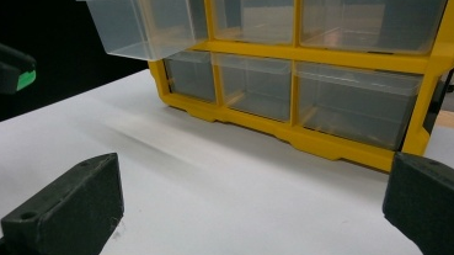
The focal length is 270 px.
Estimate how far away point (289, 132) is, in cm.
32.6
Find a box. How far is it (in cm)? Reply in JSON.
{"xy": [356, 102], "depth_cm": 27.3}
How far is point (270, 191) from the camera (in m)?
0.27
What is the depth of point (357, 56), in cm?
24.2
